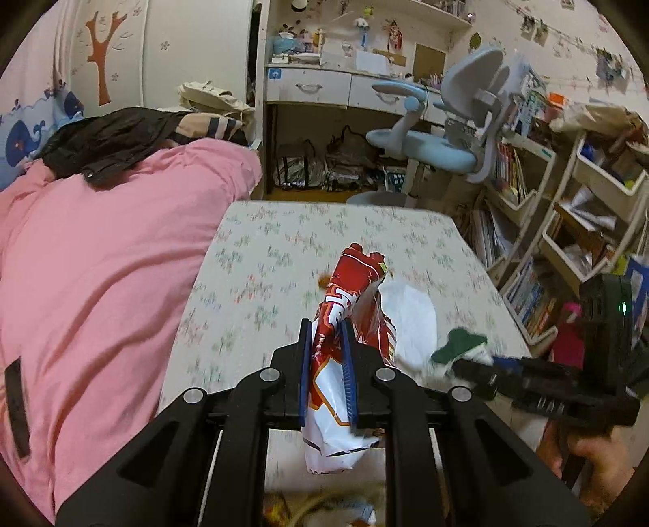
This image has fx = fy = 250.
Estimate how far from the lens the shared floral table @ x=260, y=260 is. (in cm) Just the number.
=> 39.0
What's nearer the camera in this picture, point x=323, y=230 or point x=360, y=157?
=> point x=323, y=230
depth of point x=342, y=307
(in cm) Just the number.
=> 11.1
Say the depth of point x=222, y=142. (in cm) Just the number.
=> 65.3
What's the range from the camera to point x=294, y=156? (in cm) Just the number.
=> 148.6
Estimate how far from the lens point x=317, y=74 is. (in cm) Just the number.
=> 97.5
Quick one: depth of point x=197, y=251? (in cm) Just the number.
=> 37.9
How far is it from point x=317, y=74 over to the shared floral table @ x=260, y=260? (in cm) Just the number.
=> 109.5
